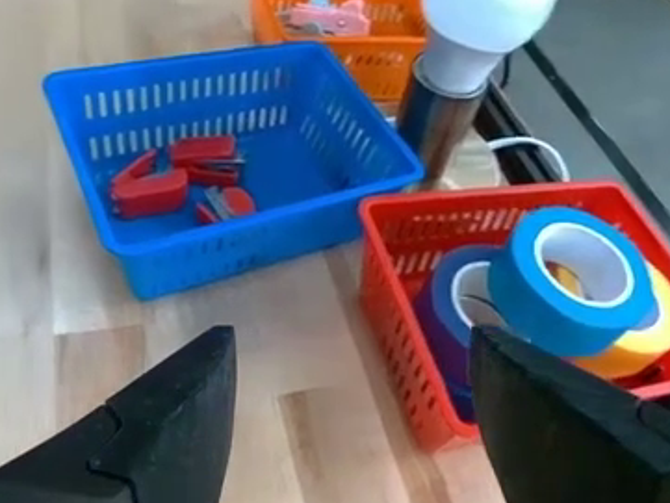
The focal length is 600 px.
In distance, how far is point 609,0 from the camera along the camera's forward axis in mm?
2804

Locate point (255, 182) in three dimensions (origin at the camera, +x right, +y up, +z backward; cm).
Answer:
(-4.5, 3.9, -33.6)

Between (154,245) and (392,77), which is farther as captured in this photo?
(392,77)

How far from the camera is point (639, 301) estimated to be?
0.245 m

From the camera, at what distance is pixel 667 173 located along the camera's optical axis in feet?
6.626

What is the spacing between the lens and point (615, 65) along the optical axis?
2.416 metres

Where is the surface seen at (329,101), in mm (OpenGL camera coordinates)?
(-4, 85, -341)

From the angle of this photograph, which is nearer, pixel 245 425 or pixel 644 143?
pixel 245 425

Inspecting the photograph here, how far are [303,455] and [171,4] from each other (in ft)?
1.110

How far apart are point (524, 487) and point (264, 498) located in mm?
172

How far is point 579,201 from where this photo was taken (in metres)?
0.322

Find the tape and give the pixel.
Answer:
(572, 283)

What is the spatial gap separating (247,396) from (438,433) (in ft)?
0.270

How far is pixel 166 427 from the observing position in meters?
0.068

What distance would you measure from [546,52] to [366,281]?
2.342 meters

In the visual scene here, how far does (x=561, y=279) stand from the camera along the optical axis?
0.272 m

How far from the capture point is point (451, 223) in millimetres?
300

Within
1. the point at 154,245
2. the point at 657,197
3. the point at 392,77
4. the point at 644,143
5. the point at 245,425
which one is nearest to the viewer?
the point at 154,245
